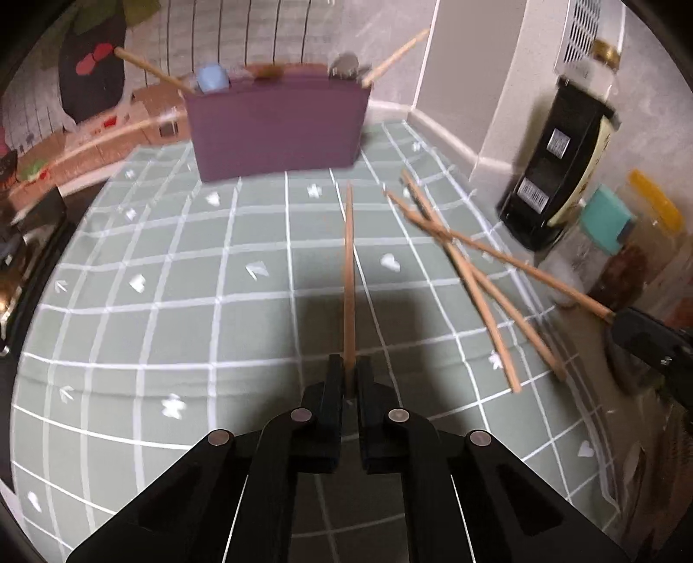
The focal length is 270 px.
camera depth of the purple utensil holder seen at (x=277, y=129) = 22.2 centimetres
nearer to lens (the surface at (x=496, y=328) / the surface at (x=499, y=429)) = The surface at (x=499, y=429)
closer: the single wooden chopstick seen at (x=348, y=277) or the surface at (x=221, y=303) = The surface at (x=221, y=303)
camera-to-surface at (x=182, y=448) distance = 10.0 centimetres
